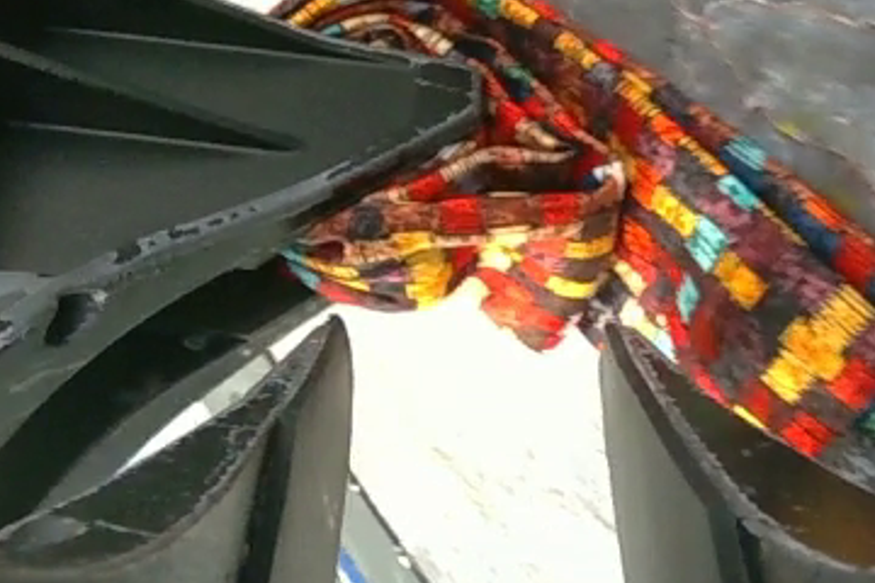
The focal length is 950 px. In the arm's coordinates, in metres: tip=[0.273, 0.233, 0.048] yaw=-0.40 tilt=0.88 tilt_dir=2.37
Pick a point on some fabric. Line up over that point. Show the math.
Fabric: at (601, 202)
Where the gripper would land: (579, 289)
Gap right in the picture ≈ 0.002 m
Gap up in the picture ≈ 0.018 m
Picture right, in the arm's axes = (cos(yaw), sin(yaw)) = (cos(-0.40), sin(-0.40)) = (0.921, -0.389)
Picture up, in the arm's axes = (-sin(yaw), cos(yaw)) = (0.389, 0.921)
Move = gap right × picture right + gap up × picture up = 0.002 × (0.921, -0.389) + 0.018 × (0.389, 0.921) = (0.009, 0.016) m
Target = tip + move = (0.273, 0.233) + (0.009, 0.016) = (0.282, 0.249) m
Distance to move = √(0.009² + 0.016²) = 0.018 m
Already lined up (within 0.02 m)? 0.018 < 0.02, so yes
